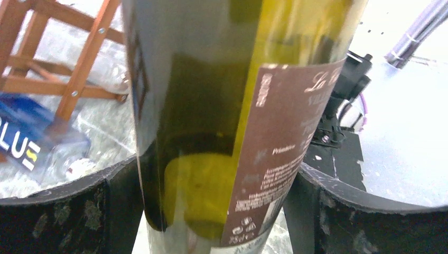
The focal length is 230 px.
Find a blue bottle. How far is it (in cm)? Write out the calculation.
Position in the image: (42, 145)
Endpoints: (15, 164), (51, 112)
Size in pixels = √((51 - 15)² + (164 - 112)²) = 63 px
Actual size ≈ 8.1 cm
Distance = focal length · actual size / size in pixels = 230 · 8.1 / 63 = 29.6 cm
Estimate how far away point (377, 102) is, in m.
0.542
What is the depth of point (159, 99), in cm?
6.5
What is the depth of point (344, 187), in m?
0.089
